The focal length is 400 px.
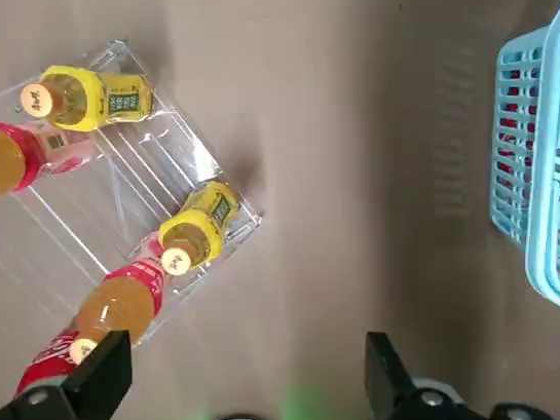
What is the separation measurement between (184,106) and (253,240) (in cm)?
21.7

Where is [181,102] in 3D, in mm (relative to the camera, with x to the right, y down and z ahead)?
(-136, -148, 544)

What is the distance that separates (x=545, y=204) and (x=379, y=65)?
26.1cm

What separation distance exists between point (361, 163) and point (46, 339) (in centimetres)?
59.2

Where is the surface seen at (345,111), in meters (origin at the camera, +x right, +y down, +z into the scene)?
(0.089, -0.134, 0.541)

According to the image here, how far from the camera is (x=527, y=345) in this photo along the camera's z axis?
2.095 ft

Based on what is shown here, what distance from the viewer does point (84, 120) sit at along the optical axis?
0.384 meters

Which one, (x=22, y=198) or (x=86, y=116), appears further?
(x=22, y=198)

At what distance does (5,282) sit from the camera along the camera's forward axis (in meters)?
0.634

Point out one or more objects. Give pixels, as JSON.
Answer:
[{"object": "clear bottle tray", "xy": [148, 177]}]

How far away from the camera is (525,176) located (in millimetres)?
461

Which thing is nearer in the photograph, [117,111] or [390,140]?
[117,111]

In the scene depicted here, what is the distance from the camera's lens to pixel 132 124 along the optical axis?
554 millimetres

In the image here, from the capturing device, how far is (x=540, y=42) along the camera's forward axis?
40.9cm

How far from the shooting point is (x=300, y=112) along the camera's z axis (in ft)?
1.783

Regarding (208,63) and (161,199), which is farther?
(161,199)

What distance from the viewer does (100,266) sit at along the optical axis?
60.4 cm

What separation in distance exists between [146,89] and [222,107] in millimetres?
102
